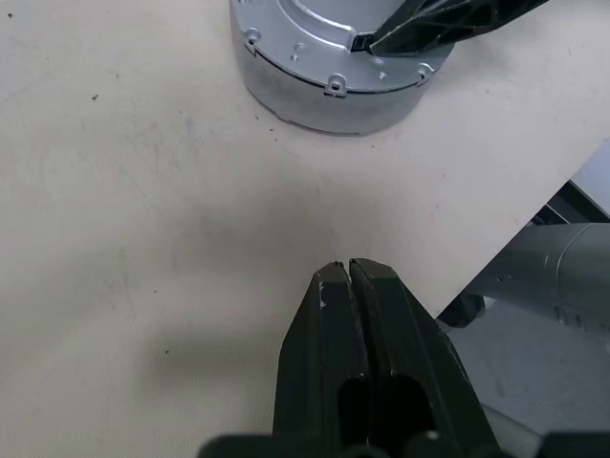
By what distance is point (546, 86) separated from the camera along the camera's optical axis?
182 mm

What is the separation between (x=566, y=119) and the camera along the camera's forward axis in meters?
0.18

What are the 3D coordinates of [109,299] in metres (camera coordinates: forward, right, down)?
(0.116, -0.060, 0.022)

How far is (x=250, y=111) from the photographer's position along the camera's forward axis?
0.15 meters

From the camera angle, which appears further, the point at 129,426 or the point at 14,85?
the point at 14,85

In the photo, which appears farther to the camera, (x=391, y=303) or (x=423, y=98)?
(x=423, y=98)

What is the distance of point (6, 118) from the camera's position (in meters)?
0.13

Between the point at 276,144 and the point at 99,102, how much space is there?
0.07 m

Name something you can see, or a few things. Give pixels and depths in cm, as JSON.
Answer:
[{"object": "motor housing", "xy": [324, 90], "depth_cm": 12.9}]

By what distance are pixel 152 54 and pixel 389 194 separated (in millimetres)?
109

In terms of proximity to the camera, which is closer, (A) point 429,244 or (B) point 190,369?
(B) point 190,369

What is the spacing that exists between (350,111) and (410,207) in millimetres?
42

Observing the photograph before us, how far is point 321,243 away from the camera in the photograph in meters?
0.13

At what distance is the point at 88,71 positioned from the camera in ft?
0.47

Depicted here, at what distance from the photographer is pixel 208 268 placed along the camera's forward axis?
0.12 m

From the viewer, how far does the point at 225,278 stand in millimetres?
123

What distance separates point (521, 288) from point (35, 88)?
0.39 meters

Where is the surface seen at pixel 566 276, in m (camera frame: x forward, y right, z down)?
(0.304, 0.212, 0.039)
